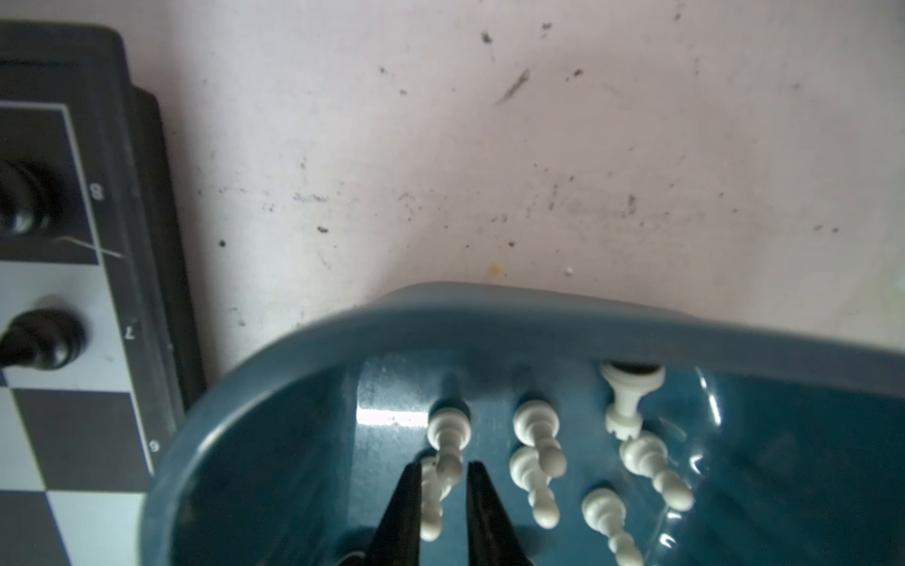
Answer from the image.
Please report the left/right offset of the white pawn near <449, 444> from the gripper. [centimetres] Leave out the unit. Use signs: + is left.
-0.3

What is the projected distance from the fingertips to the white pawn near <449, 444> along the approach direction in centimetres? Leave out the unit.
1.3

